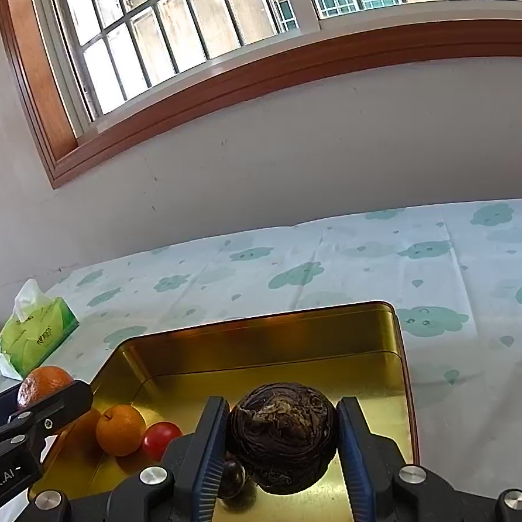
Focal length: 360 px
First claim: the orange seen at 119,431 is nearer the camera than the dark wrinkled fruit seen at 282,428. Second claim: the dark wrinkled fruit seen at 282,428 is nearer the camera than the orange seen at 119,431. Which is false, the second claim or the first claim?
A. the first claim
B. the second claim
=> A
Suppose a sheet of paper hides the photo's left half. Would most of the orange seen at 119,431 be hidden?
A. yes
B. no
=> A
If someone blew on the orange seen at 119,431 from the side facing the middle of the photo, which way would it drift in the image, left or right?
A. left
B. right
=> A
